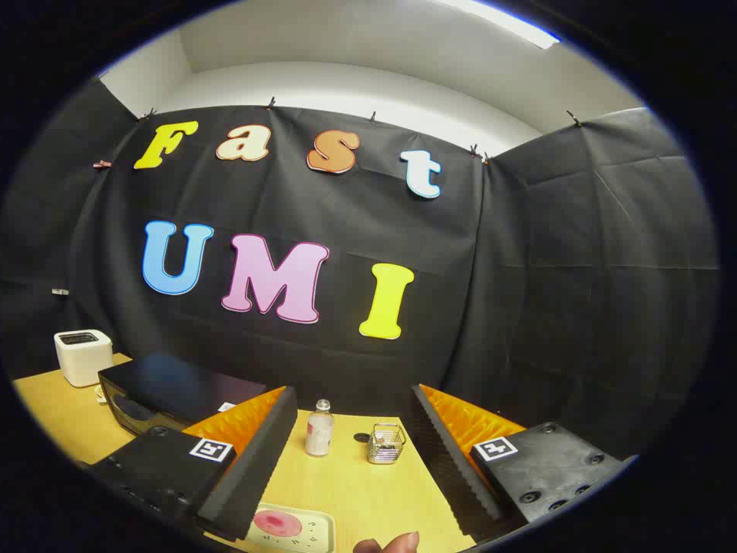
Say which is more distant from the camera: point (x=309, y=463) or point (x=216, y=303). Tell me briefly.
=> I'd go with point (x=216, y=303).
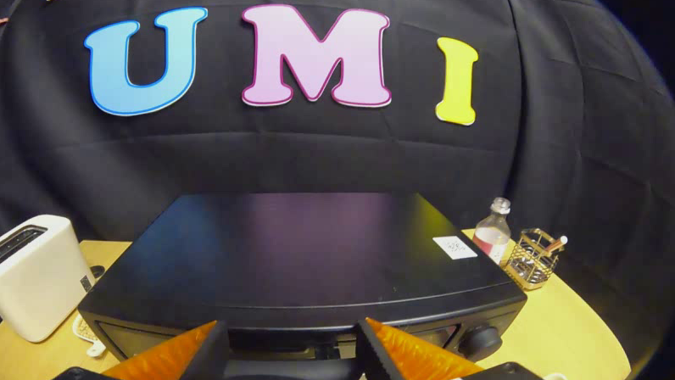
Say which is more distant from the camera: the toaster oven located at (x=291, y=256) or the small bottle located at (x=493, y=232). Tell me briefly.
=> I'd go with the small bottle.
